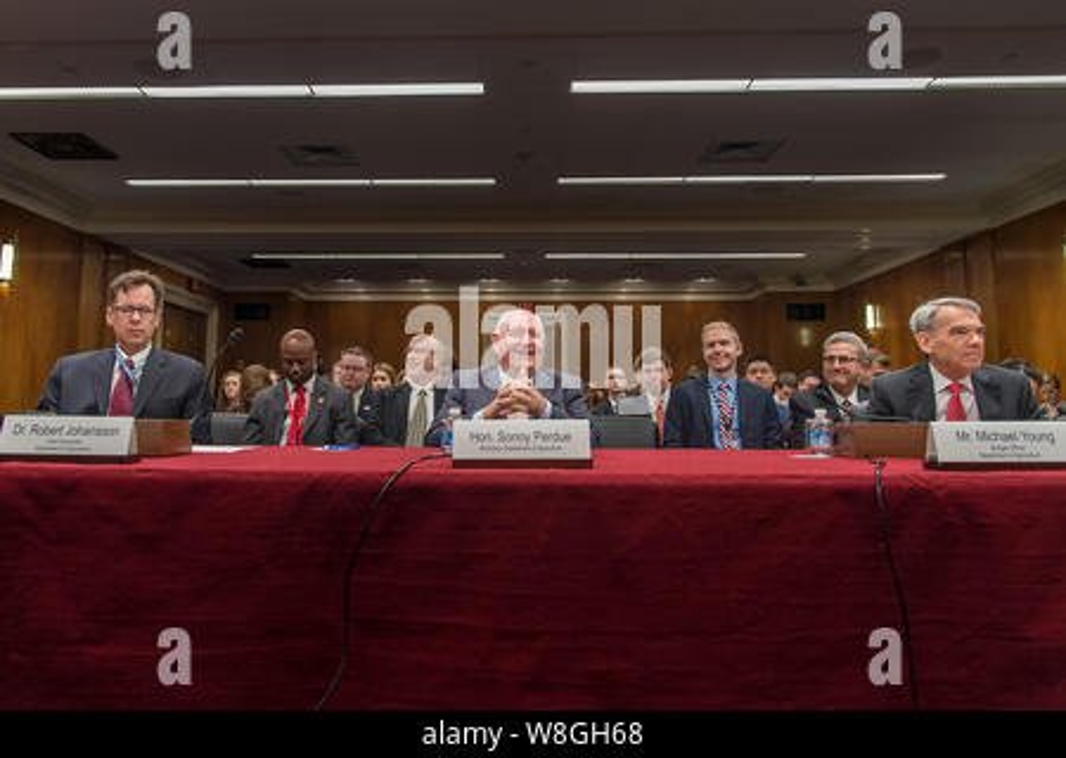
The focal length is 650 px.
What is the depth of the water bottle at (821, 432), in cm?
156.0
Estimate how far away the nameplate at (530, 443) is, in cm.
108.4
